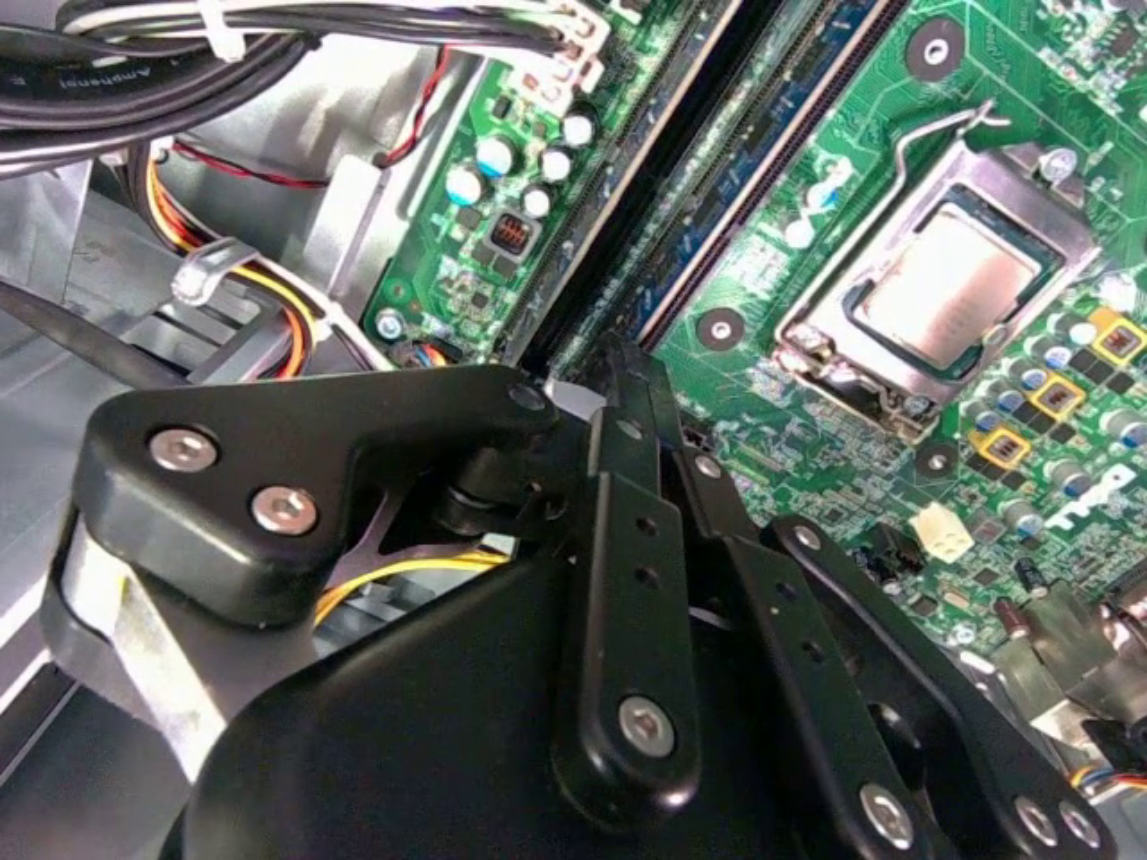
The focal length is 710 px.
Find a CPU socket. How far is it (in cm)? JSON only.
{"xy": [965, 251], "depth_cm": 16.3}
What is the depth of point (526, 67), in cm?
12.6
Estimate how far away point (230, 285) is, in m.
0.172
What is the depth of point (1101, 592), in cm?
22.1
